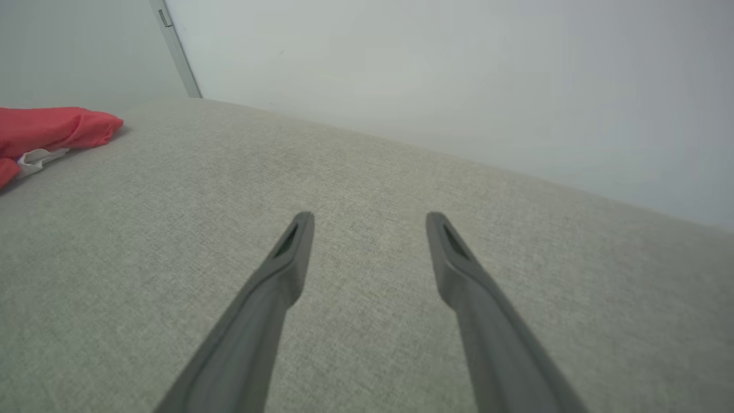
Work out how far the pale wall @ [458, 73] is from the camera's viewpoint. About 39.8 cm
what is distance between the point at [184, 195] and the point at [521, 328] About 26.5 cm
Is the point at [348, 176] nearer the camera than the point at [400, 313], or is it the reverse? The point at [400, 313]
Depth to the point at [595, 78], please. About 32.4 cm
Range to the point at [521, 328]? About 6.4 cm
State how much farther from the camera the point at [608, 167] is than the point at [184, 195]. About 12.6 cm
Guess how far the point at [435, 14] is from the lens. About 37.1 cm
